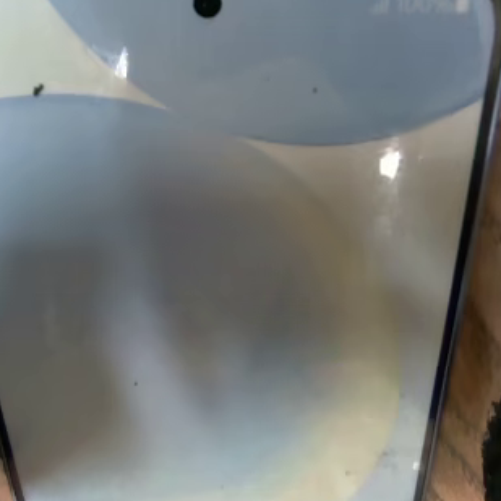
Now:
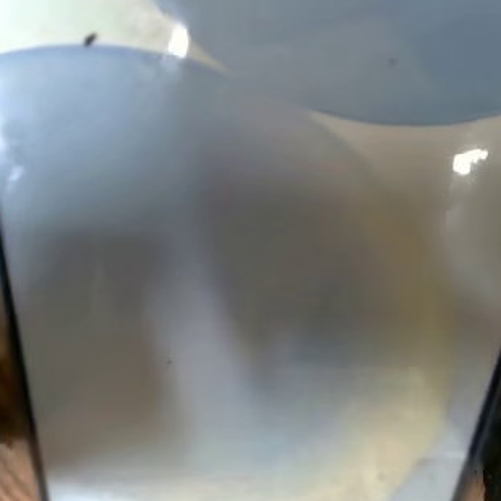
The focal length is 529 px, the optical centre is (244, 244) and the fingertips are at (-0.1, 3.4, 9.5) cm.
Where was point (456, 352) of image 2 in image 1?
[400, 347]
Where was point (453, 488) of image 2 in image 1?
[416, 476]
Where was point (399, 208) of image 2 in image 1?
[333, 219]
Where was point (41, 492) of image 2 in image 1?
out of view
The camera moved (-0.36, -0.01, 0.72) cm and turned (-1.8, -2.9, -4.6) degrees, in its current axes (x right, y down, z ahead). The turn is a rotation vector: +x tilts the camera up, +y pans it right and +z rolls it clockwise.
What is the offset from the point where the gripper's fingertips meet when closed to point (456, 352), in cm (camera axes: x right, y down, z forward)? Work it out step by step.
In image 1: (400, 347)
Lens distortion: small
Corrected for the turn = (400, 347) rotated by (1.8, 2.9, 4.6) degrees = (420, 345)
Parallax in x = 420 - 456 = -36 px
Pixels from centre = 420 - 244 = 176 px
Depth = (focal length * move right - pixels from centre * move ahead) / parallax = (529 * (-0.36) - 176 * 0.72) / (-36) = (-190.44 - 126.72) / (-36) = -317.16 / (-36) = 8.8 cm
Right of the camera = (x - centre x) * depth / focal length = (456 - 244) * 8.8 / 529 = 3.5 cm
Down from the camera = (y - centre y) * depth / focal length = (352 - 244) * 8.8 / 529 = 1.8 cm
From the fingertips = (right, down, depth) - fingertips = (3.5, 1.8, 8.8) - (-0.1, 3.4, 9.5) = (3.6, -1.6, -0.7) cm
Would the fingertips close on that exact spot? maybe
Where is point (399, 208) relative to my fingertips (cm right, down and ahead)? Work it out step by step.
In image 1: (333, 219)
Lens distortion: small
Corrected for the turn = (333, 219) rotated by (1.8, 2.9, 4.6) degrees = (363, 210)
Parallax in x = 363 - 399 = -36 px
Pixels from centre = 363 - 244 = 119 px
Depth = (focal length * move right - pixels from centre * move ahead) / parallax = (529 * (-0.36) - 119 * 0.72) / (-36) = (-190.44 - 85.68) / (-36) = -276.12 / (-36) = 7.7 cm
Right of the camera = (x - centre x) * depth / focal length = (399 - 244) * 7.7 / 529 = 2.3 cm
Down from the camera = (y - centre y) * depth / focal length = (208 - 244) * 7.7 / 529 = -0.5 cm
From the fingertips = (right, down, depth) - fingertips = (2.3, -0.5, 7.7) - (-0.1, 3.4, 9.5) = (2.4, -3.9, -1.8) cm
Would the fingertips close on that exact spot? no
